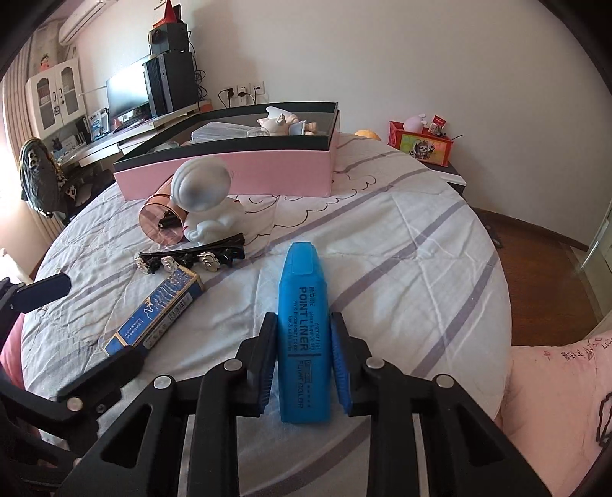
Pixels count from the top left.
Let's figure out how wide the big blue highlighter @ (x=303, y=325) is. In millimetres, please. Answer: That'd be about 24mm.
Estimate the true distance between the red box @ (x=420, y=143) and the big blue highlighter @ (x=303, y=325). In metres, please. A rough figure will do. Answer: Close to 1.25m.
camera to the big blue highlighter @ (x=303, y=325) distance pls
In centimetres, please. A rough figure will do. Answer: Estimated at 11cm.
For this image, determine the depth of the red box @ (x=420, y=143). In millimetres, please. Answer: Around 993mm.
